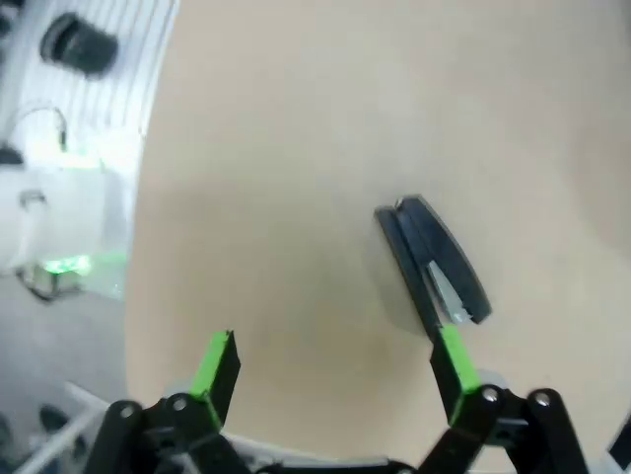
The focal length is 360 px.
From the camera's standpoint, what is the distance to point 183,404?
0.096m

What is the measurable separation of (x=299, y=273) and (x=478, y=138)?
0.186m

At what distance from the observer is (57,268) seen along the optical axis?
41.3 centimetres

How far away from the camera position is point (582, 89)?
24.4cm

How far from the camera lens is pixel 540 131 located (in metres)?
0.254

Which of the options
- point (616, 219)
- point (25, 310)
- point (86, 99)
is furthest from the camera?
point (25, 310)

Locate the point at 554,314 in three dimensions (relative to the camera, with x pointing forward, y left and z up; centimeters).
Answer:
(27.2, -22.1, -6.5)

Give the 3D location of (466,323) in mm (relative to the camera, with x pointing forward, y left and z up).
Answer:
(280, -130, -68)

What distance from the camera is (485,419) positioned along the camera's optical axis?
0.084 m

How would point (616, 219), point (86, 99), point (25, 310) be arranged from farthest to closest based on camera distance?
point (25, 310), point (86, 99), point (616, 219)

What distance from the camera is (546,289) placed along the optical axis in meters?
0.270

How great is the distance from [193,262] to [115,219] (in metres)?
0.214

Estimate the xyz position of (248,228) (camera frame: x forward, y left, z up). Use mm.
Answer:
(288, 54, 13)

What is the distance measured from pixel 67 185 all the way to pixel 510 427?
45.3 cm

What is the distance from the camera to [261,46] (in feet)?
0.882

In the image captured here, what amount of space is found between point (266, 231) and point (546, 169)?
0.248 meters

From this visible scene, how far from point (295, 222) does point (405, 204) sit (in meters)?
0.089

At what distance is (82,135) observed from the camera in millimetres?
433

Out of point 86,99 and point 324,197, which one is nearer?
point 324,197

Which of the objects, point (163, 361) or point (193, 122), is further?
point (163, 361)

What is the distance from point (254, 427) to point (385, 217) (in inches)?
9.36

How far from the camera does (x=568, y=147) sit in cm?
25.3

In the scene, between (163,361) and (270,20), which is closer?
(270,20)
